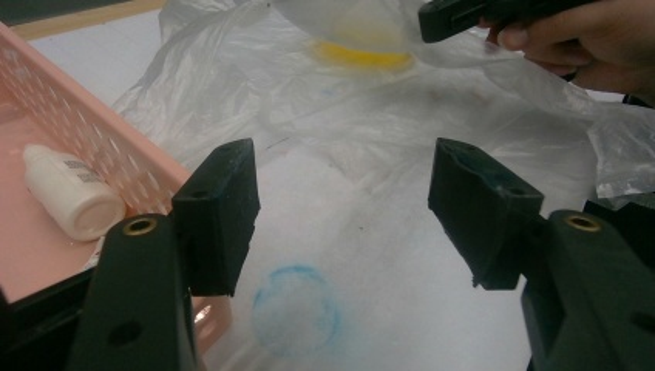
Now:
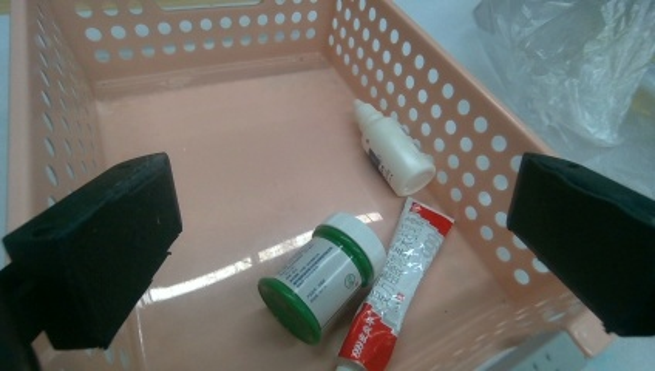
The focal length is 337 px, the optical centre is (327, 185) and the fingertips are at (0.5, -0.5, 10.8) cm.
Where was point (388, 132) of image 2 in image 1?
[43, 172]
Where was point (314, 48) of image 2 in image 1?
[5, 99]
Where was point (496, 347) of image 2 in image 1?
out of view
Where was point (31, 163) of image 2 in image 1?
out of view
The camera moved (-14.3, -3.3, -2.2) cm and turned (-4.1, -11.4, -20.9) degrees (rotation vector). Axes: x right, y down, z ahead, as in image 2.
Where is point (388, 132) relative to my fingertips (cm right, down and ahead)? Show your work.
In image 1: (43, 172)
Lens distortion: small
Corrected for the turn = (43, 172) rotated by (4.1, 11.4, 20.9) degrees = (162, 73)
Shift in x = 162 - 388 = -226 px
Pixels from centre = 162 - 327 = -165 px
Depth = (focal length · move right - pixels from centre · move ahead) / shift = (337 · (-14.3) - (-165) · (-2.2)) / (-226) = (-4819.1 - 363) / (-226) = -5182.1 / (-226) = 22.9 cm
Right of the camera = (x - centre x) · depth / focal length = (388 - 327) · 22.9 / 337 = 4.1 cm
Down from the camera = (y - centre y) · depth / focal length = (132 - 185) · 22.9 / 337 = -3.6 cm
From the fingertips = (right, down, depth) - fingertips = (4.1, -3.6, 22.9) - (0.5, -0.5, 10.8) = (3.6, -3.1, 12.1) cm
Between the fingers? no
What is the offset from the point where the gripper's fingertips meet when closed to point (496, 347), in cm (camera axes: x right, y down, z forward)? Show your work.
In image 1: out of view, so can't triangulate
Estimated depth ≈ 13.0 cm
Right of the camera = (x - centre x) · depth / focal length = (496 - 327) · 13.0 / 337 = 6.5 cm
Down from the camera = (y - centre y) · depth / focal length = (347 - 185) · 13.0 / 337 = 6.2 cm
From the fingertips = (right, down, depth) - fingertips = (6.5, 6.2, 13.0) - (0.5, -0.5, 10.8) = (6.0, 6.7, 2.2) cm
Between the fingers? no
